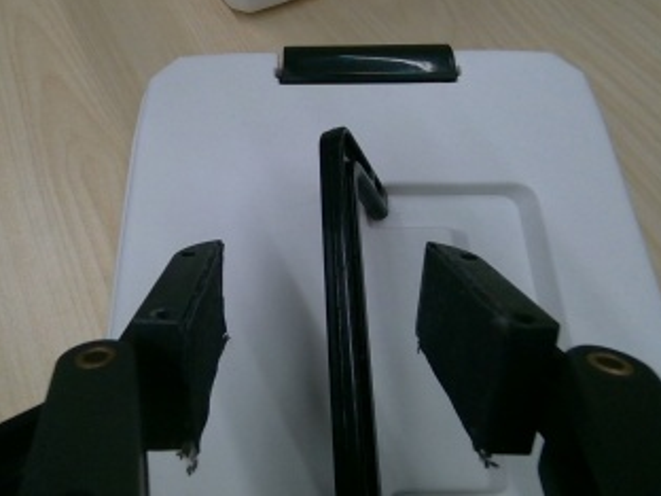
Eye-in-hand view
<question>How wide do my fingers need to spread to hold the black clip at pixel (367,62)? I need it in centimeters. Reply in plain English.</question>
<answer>Close to 1.5 centimeters.</answer>
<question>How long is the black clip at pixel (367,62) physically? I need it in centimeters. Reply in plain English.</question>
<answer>Around 6.6 centimeters long.</answer>
